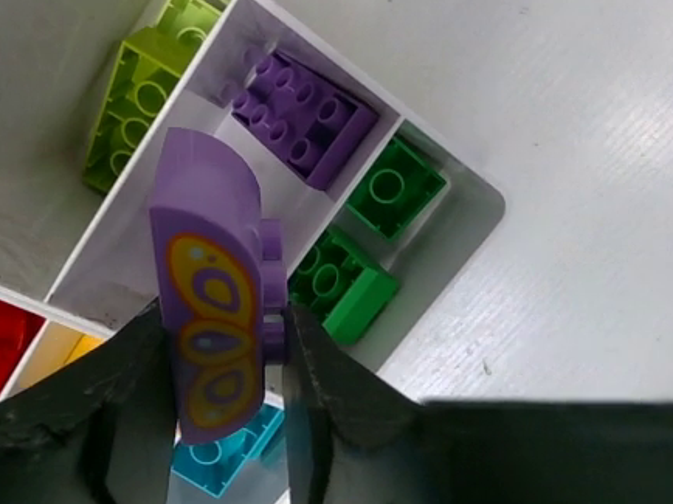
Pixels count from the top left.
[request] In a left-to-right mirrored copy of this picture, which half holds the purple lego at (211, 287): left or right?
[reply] right
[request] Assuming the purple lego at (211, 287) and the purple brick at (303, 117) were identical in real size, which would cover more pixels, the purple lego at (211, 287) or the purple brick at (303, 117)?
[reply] the purple lego
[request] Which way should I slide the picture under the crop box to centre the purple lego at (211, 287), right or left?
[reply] right
